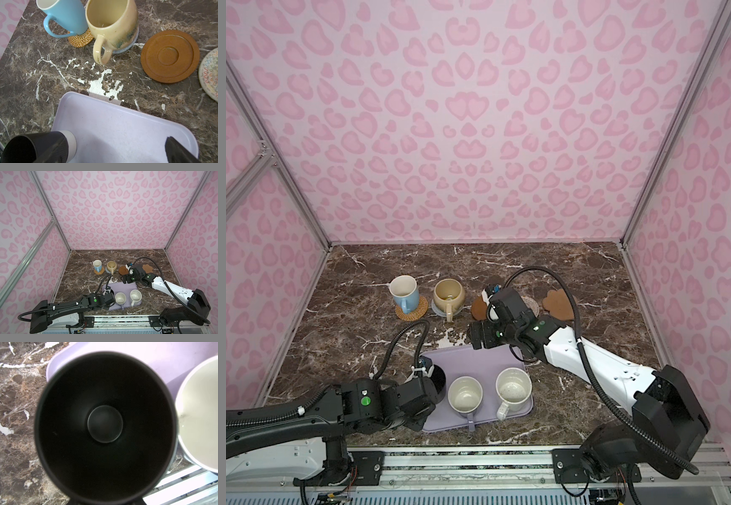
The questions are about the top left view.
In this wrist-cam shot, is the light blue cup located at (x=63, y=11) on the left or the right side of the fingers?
Left
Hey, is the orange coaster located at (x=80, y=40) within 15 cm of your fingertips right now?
No
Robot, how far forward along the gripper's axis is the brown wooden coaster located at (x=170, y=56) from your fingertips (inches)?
6.2 in
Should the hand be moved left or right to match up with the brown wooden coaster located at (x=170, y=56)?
Right
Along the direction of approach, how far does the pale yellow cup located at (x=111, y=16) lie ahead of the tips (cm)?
22.1 cm
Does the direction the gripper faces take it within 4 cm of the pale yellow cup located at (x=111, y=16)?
No
